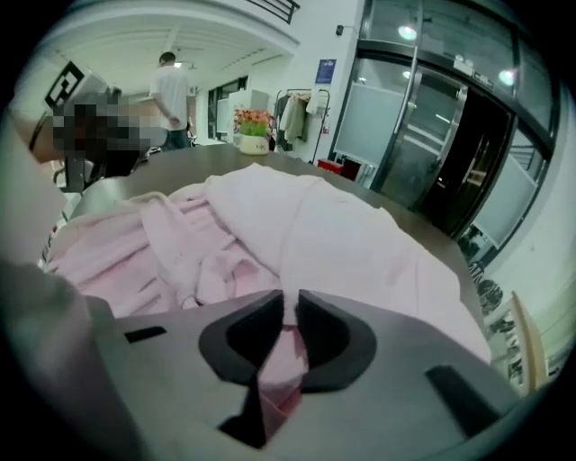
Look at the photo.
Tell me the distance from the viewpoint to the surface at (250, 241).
approx. 14.7 centimeters
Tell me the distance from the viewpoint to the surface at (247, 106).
approx. 211.4 centimeters
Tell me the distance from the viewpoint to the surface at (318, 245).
approx. 17.1 centimeters
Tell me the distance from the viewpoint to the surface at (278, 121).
approx. 189.7 centimeters
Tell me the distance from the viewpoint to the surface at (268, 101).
approx. 224.6 centimeters
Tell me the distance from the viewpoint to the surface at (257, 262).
approx. 13.7 centimeters
